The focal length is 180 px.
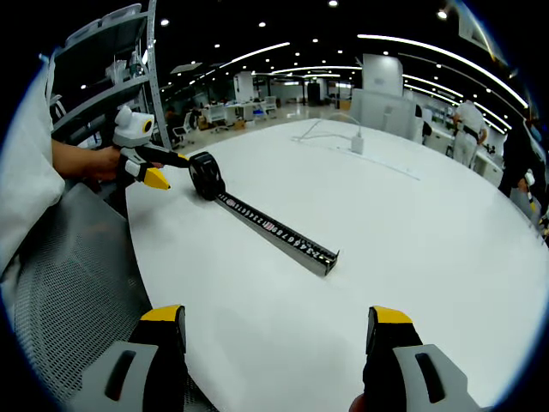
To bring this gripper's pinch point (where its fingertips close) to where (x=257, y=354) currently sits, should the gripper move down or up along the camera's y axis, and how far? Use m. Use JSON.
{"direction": "down", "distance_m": 0.062}

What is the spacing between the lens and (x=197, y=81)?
3921 mm

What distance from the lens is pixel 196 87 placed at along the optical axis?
399.7 centimetres

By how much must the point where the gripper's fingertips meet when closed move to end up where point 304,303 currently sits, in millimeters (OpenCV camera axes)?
(24, 25, 43)

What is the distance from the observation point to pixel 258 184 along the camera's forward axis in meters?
0.353

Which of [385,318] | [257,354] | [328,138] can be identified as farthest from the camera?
[328,138]

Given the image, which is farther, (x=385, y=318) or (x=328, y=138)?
(x=328, y=138)

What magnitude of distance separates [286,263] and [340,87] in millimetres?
6007

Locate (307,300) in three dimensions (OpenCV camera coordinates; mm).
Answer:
(31, 85, 170)

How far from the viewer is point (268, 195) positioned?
32.2cm

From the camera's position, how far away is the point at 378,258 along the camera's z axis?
199mm

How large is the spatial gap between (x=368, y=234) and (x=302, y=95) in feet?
19.958

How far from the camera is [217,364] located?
0.393 ft

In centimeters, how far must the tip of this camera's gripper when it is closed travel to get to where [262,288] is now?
6.5

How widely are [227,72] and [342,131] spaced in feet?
18.537

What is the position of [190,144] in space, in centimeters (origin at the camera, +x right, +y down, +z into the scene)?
(-189.8, -160.9, 345.7)

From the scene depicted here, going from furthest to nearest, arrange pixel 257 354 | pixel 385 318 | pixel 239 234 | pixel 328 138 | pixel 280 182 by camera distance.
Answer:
pixel 328 138 > pixel 280 182 > pixel 239 234 > pixel 257 354 > pixel 385 318

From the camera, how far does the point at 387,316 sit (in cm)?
8.4

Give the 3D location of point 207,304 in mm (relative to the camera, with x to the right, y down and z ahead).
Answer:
(-76, 94, 171)

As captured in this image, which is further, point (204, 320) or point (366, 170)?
point (366, 170)

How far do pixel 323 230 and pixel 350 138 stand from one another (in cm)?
50.4

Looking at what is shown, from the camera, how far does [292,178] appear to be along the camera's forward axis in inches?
14.37

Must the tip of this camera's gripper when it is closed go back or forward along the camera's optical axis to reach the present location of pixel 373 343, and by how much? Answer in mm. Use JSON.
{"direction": "back", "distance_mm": 57}

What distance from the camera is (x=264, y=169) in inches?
16.00

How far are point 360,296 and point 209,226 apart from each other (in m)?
0.232

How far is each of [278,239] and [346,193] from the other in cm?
16.3
